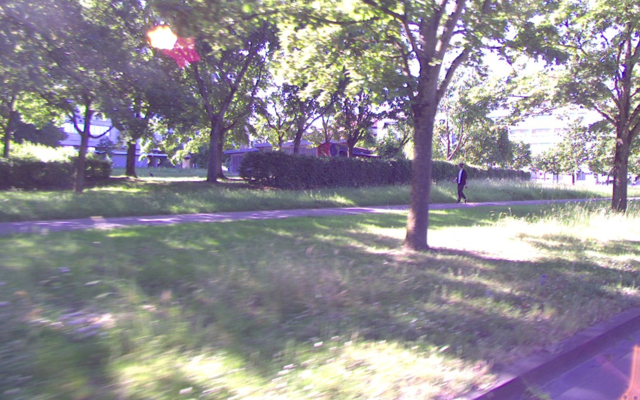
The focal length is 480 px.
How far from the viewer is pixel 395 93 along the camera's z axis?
8.06m

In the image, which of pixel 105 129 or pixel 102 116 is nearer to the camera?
pixel 102 116

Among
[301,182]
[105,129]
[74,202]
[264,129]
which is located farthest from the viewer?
[264,129]

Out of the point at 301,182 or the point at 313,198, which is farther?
the point at 301,182

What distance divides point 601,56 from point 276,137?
31300mm

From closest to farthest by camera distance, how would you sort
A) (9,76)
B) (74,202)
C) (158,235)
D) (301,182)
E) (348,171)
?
(158,235) < (74,202) < (9,76) < (301,182) < (348,171)

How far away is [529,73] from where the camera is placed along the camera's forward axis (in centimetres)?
1516

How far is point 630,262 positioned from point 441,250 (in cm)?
290

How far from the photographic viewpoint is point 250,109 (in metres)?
33.1

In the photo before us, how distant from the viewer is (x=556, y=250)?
791 cm

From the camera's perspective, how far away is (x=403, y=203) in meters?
18.7

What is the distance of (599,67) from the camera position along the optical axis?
39.4ft

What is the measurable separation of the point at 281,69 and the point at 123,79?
9.63 meters

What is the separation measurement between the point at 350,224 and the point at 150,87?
32.7 feet

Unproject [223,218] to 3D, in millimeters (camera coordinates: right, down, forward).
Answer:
(-2207, 406, 11204)

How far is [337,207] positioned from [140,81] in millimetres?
7931

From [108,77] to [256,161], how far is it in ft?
23.7

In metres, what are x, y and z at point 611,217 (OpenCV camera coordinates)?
(8.15, 0.49, 12.79)

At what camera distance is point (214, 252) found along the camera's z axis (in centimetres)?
759

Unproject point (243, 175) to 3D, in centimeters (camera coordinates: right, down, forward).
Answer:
(-364, -117, 2334)

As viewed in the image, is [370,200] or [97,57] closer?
[97,57]

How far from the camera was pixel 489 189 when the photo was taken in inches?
975

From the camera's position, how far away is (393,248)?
7.97m
